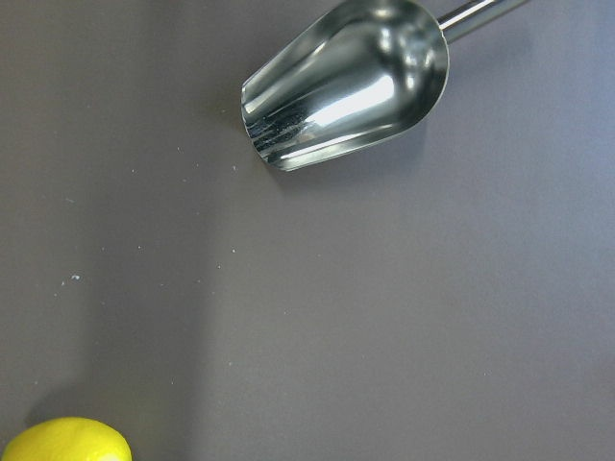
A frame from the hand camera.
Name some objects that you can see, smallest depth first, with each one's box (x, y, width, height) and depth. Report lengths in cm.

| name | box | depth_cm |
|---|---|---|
| yellow lemon | [1, 417, 131, 44] | 31.0 |
| metal scoop | [241, 0, 287, 171] | 31.0 |

